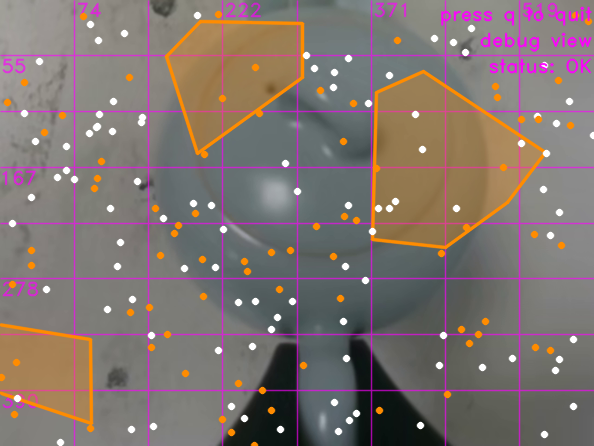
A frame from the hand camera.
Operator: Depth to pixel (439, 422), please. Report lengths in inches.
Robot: 11.0 in
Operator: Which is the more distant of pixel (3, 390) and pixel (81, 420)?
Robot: Pixel (3, 390)
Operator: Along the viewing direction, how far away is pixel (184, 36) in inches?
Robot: 10.1 in
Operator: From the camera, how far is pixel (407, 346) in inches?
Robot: 10.9 in
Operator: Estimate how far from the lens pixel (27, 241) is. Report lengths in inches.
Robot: 9.8 in
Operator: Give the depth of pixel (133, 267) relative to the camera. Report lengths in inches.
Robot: 10.1 in
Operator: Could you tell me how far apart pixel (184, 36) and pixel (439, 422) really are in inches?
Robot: 8.6 in
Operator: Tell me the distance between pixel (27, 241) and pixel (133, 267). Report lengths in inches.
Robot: 1.8 in
